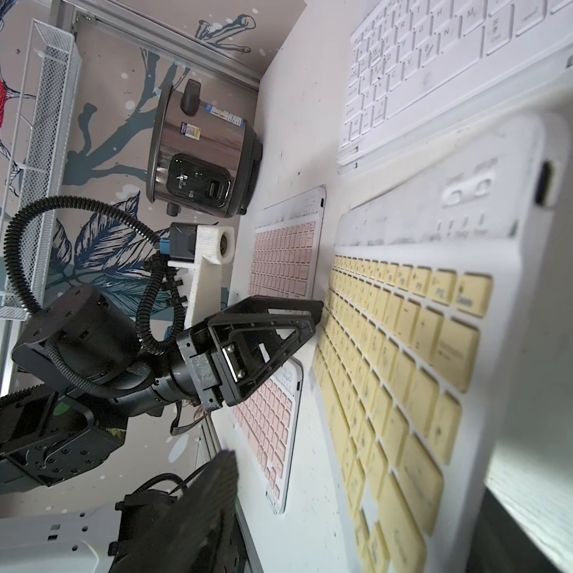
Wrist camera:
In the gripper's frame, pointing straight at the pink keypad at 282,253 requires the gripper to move down.
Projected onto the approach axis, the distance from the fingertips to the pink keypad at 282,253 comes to 33.9 cm.
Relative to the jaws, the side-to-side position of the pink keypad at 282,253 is 7.4 cm left.
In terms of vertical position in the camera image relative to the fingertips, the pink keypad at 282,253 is further up.
